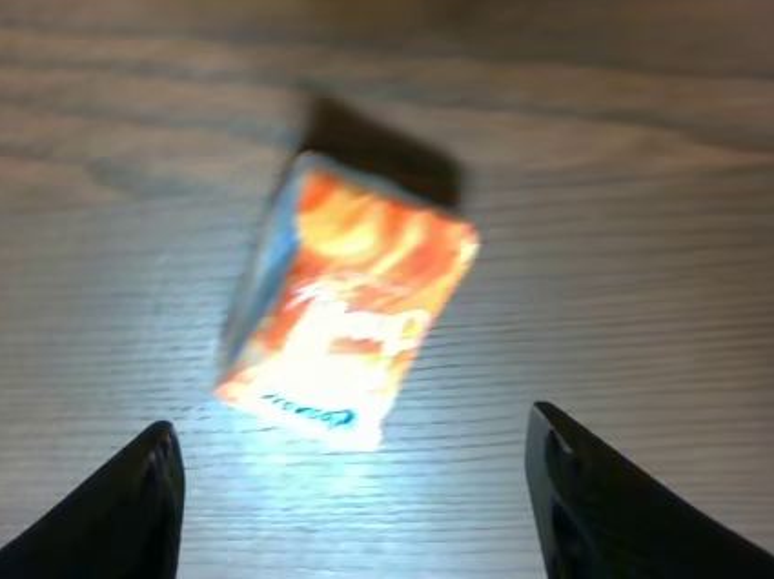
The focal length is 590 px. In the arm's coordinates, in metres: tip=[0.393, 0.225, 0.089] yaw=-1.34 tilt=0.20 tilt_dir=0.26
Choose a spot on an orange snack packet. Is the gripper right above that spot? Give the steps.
Orange snack packet: at (366, 253)
Spot straight below the gripper: (341, 328)
Error right in the image ≈ 0.007 m
Error up in the image ≈ 0.020 m
Image right, in the arm's axes = (cos(yaw), sin(yaw)) = (cos(-1.34), sin(-1.34)) = (0.229, -0.973)
Image up, in the arm's axes = (-sin(yaw), cos(yaw)) = (0.973, 0.229)
Move = error right × image right + error up × image up = 0.007 × (0.229, -0.973) + 0.020 × (0.973, 0.229) = (0.021, -0.002) m
Target = tip + move = (0.393, 0.225) + (0.021, -0.002) = (0.414, 0.223) m
Distance to move = √(0.021² + (-0.002)²) = 0.021 m
Lined up (within 0.02 m)? 0.021 ≥ 0.02, so no
